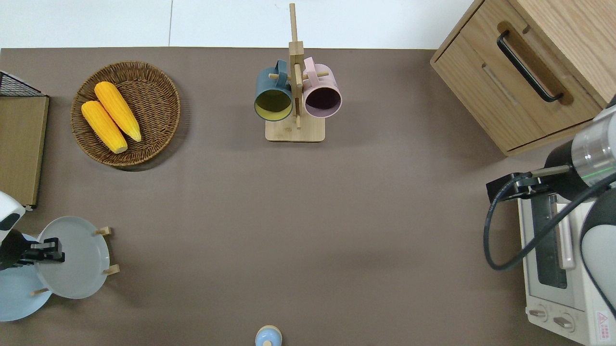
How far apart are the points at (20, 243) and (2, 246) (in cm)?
3.5
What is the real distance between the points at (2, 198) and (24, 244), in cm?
9.7
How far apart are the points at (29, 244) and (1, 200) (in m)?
0.104
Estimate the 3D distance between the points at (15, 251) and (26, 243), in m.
0.025
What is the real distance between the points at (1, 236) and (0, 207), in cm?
4.6
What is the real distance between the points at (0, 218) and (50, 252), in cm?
12.5
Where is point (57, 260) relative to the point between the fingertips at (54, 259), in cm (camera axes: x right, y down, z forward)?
2.2, -0.2, -1.9
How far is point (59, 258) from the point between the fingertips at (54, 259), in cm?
3.0
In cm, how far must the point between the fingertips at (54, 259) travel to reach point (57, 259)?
3.2
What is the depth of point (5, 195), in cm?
55.2
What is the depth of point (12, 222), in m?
0.544
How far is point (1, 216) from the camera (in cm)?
52.8
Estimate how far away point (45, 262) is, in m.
0.702
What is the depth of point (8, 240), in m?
0.561
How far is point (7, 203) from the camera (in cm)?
54.1
